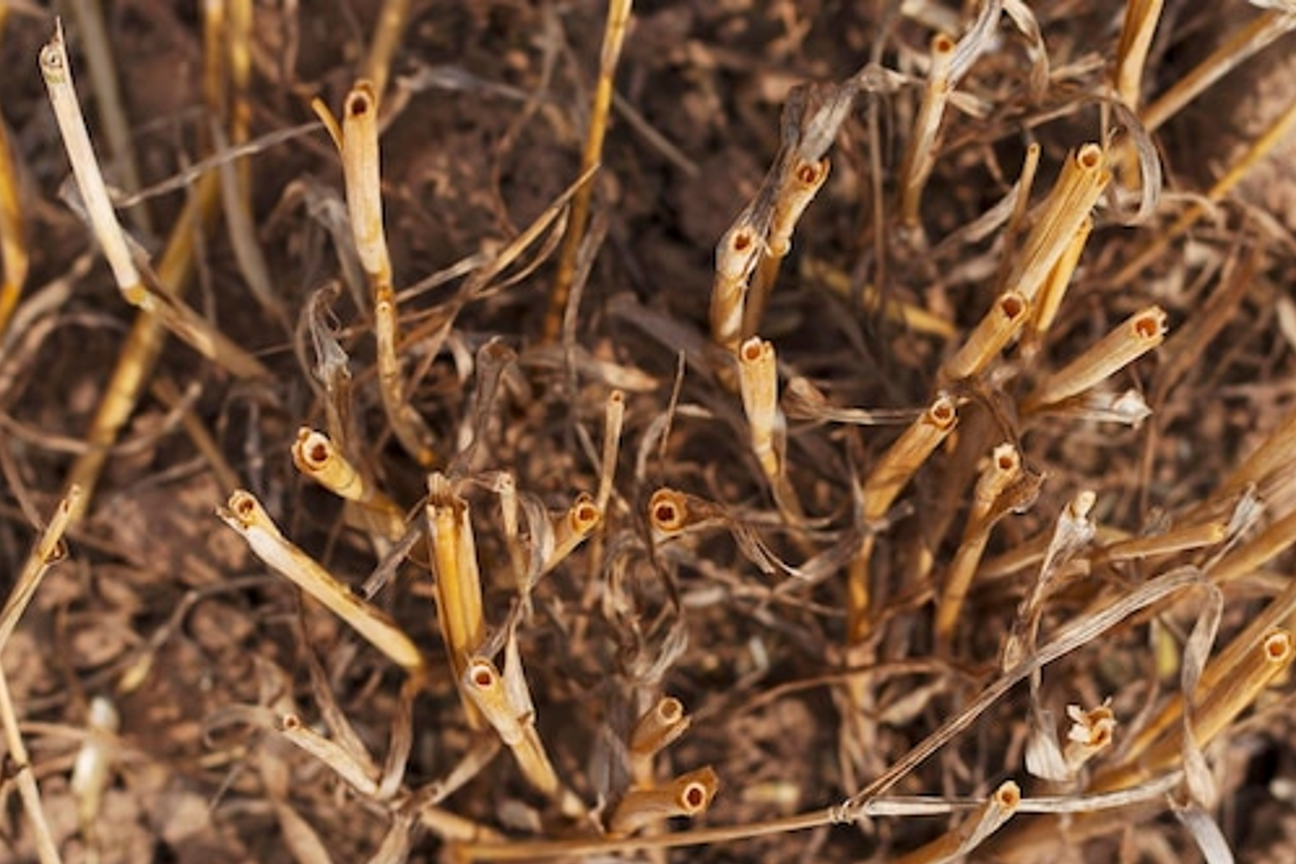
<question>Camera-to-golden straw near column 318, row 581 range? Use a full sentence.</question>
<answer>Measured from the camera, the golden straw near column 318, row 581 is 304 mm away.</answer>
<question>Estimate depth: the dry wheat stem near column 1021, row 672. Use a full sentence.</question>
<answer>The dry wheat stem near column 1021, row 672 is at a depth of 298 mm.</answer>
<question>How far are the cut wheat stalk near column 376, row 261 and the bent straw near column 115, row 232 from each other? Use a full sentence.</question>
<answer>The bent straw near column 115, row 232 lies at a distance from the cut wheat stalk near column 376, row 261 of about 31 mm.</answer>
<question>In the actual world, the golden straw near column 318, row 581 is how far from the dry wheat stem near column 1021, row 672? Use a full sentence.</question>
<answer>From the golden straw near column 318, row 581 to the dry wheat stem near column 1021, row 672 it is 78 mm.</answer>
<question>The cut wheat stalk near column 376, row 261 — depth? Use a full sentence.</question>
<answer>The distance between the lens and the cut wheat stalk near column 376, row 261 is 314 mm.</answer>
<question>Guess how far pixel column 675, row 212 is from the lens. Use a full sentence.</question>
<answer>In this image, the depth of pixel column 675, row 212 is roughly 373 mm.</answer>
